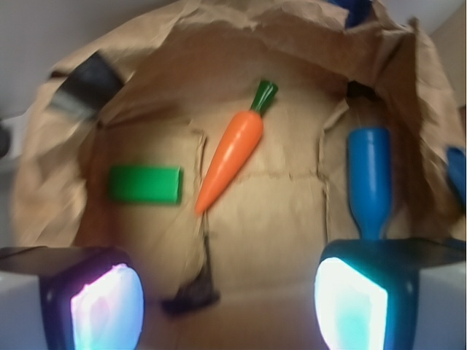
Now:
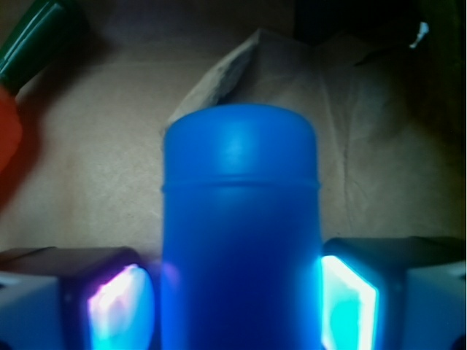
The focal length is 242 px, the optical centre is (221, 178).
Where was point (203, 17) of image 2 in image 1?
[312, 89]
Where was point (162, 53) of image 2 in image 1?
[300, 104]
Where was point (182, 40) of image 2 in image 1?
[306, 99]
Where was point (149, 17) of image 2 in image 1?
[293, 90]
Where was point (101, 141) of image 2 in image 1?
[285, 135]
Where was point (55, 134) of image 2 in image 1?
[269, 134]
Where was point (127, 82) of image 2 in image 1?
[290, 115]
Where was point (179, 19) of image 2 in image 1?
[304, 90]
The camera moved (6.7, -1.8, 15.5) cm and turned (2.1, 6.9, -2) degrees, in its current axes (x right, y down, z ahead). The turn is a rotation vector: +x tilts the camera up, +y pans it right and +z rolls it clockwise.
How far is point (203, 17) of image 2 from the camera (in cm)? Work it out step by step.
In image 1: (312, 89)
Lens distortion: too large to triangulate
Depth by eye: about 7.9 cm
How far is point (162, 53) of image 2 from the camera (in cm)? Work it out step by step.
In image 1: (300, 104)
Lens distortion: small
Without the rotation = (300, 104) rotated by (-2.1, -6.9, 2) degrees = (270, 118)
Parallax in x = 270 - 162 = 108 px
Pixels from centre = 270 - 221 = 49 px
Depth = (focal length * move right - pixels from centre * move ahead) / parallax = (242 * 6.7 - 49 * 15.5) / 108 = (1621.4 - 759.5) / 108 = 861.9 / 108 = 8.0 cm
